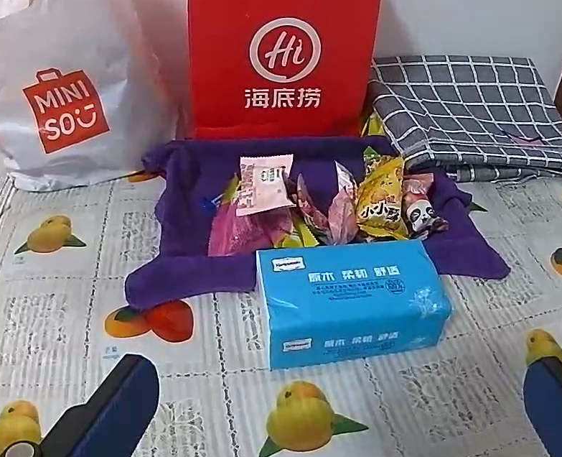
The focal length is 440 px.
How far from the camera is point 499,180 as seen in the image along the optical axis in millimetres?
578

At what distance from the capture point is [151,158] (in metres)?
0.533

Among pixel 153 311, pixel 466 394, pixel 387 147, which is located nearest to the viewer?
pixel 466 394

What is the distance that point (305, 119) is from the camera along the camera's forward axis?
56.8 centimetres

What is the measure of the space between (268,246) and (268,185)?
6.4 cm

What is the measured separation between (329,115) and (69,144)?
0.334 metres

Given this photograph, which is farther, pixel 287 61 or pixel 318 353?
pixel 287 61

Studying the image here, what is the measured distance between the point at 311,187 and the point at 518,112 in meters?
0.389

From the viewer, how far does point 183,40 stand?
1.915 feet

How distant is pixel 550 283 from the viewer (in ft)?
1.430

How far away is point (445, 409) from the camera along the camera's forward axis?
0.328 m

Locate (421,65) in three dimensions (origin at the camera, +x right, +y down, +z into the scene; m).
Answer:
(0.219, -0.262, 0.645)

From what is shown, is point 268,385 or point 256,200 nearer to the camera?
point 268,385

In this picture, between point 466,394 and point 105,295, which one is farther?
point 105,295

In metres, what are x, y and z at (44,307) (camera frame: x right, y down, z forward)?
(-0.240, 0.076, 0.393)

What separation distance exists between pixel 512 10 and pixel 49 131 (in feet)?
2.403

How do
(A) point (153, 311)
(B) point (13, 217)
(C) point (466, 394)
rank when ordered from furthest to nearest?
(B) point (13, 217) → (A) point (153, 311) → (C) point (466, 394)

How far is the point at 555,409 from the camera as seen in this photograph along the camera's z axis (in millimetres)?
82

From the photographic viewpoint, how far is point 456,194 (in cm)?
49.2

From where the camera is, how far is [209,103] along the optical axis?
53.4 centimetres

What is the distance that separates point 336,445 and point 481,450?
119 mm

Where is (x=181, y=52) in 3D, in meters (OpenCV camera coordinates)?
(-0.149, -0.253, 0.595)

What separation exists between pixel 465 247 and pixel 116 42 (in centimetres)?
43.5
